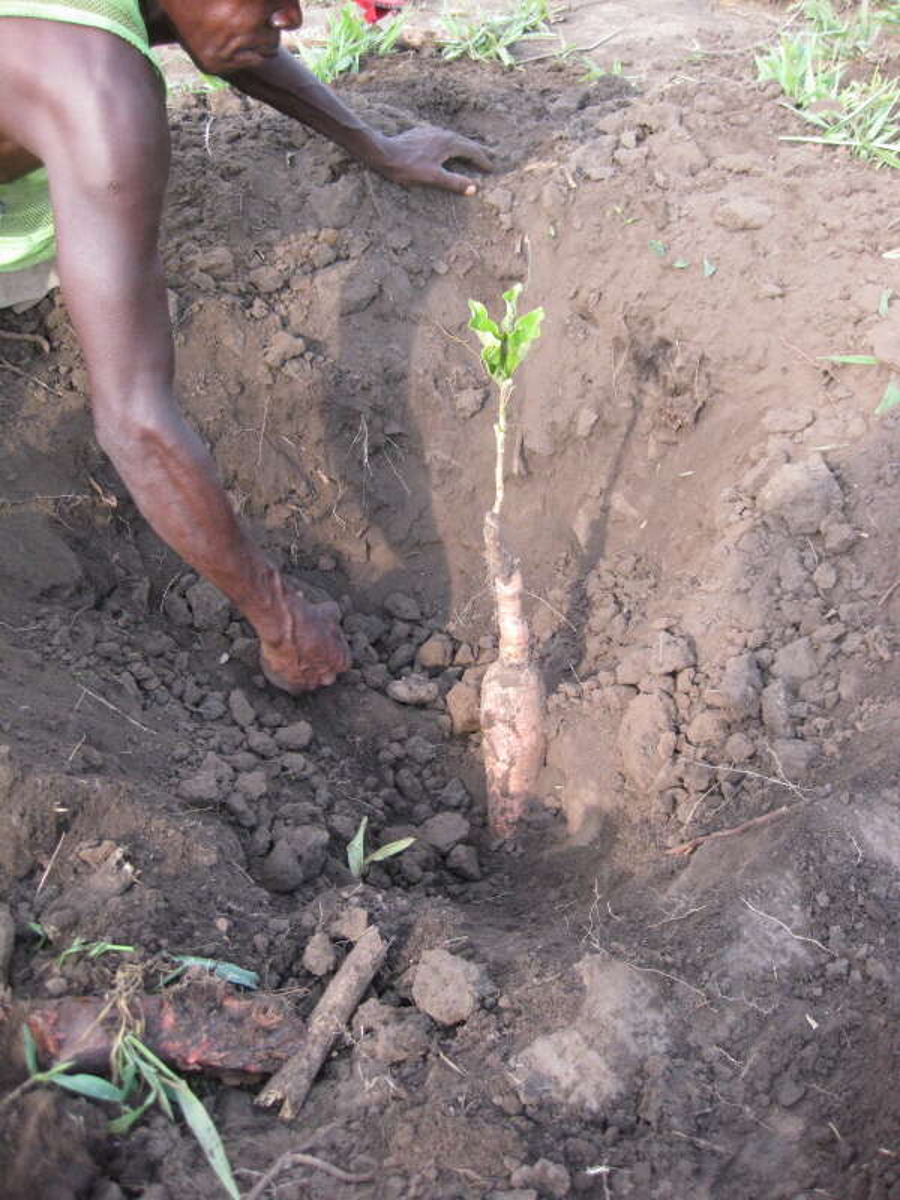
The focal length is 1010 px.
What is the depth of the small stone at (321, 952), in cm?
206.1
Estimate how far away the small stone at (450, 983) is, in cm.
200.4
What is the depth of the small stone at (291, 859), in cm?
241.8
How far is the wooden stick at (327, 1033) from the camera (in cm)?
195.3
